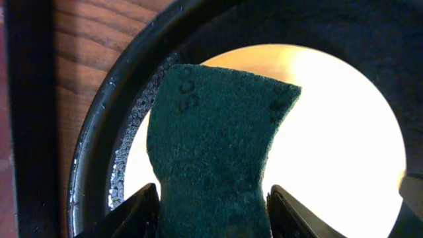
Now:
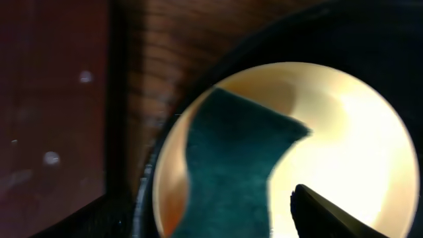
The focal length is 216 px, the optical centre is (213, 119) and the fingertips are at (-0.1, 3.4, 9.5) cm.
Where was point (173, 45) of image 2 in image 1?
[110, 2]
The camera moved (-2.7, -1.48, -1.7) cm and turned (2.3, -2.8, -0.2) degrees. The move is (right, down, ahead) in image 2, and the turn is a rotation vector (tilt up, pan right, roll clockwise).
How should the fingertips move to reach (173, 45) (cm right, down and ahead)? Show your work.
In image 1: (110, 2)
Lens distortion: small
Corrected for the turn = (110, 2) rotated by (-2.3, 2.8, 0.2) degrees = (125, 15)
Disparity in x = 125 - 173 = -48 px
Pixels from centre = 125 - 213 = -88 px
Depth = (focal length · move right - pixels from centre · move ahead) / disparity = (216 · (-2.7) - (-88) · (-1.7)) / (-48) = (-583.2 - 149.6) / (-48) = -732.8 / (-48) = 15.3 cm
Right of the camera = (x - centre x) · depth / focal length = (173 - 213) · 15.3 / 216 = -2.8 cm
Down from the camera = (y - centre y) · depth / focal length = (45 - 119) · 15.3 / 216 = -5.2 cm
Offset = (right, down, depth) - fingertips = (-2.8, -5.2, 15.3) - (-0.1, 3.4, 9.5) = (-2.7, -8.6, 5.8) cm
Between the fingers? no
